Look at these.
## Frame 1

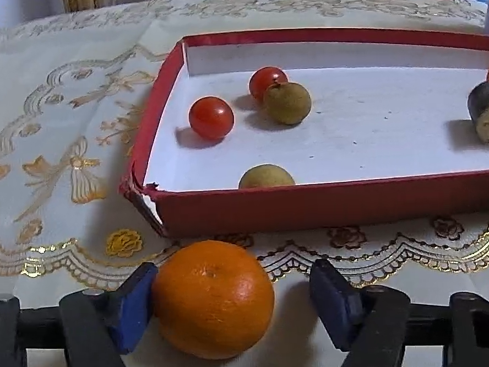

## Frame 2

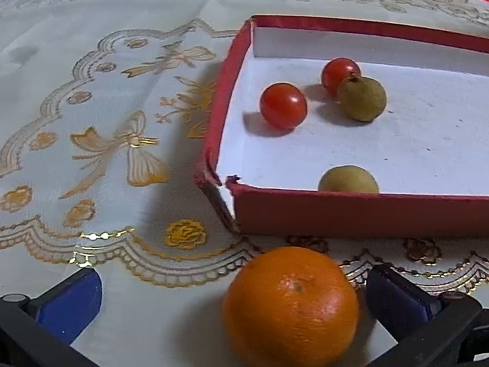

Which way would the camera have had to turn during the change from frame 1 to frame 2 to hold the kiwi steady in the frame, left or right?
Right

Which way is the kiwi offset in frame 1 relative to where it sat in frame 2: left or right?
Left

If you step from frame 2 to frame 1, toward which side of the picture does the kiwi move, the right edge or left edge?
Left edge

